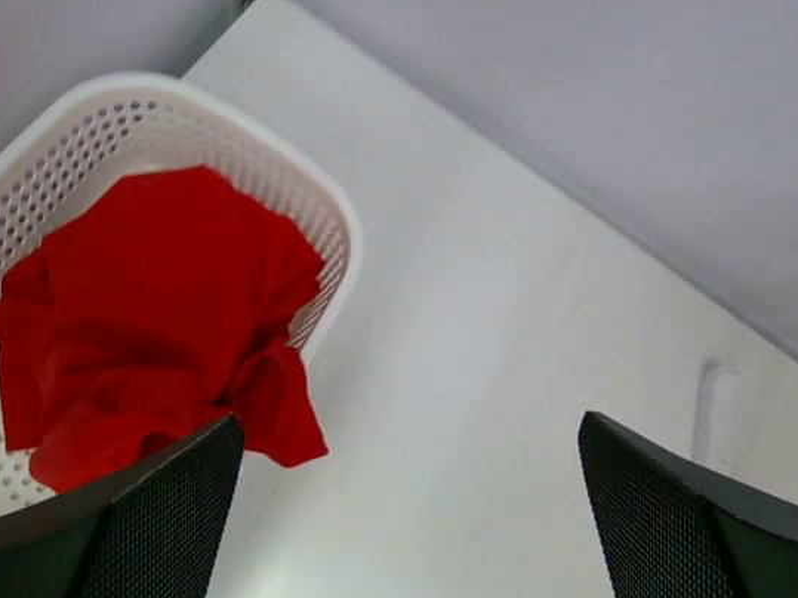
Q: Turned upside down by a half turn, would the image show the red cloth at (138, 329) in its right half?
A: Yes.
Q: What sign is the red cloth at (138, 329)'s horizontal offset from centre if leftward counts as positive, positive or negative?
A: Positive.
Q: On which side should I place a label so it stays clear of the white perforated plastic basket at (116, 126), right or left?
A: Right.
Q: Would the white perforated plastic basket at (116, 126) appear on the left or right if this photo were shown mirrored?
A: Right.
